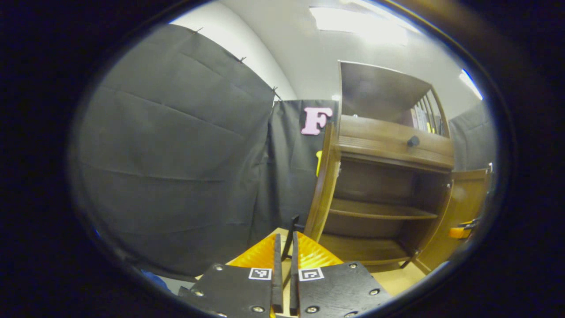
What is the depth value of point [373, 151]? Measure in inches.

Roughly 8.5 in.

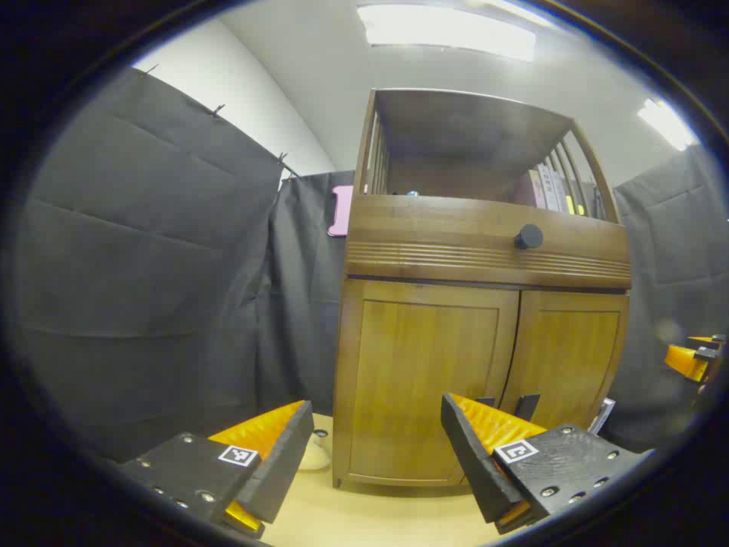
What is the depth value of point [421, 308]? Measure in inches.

Roughly 16.7 in.

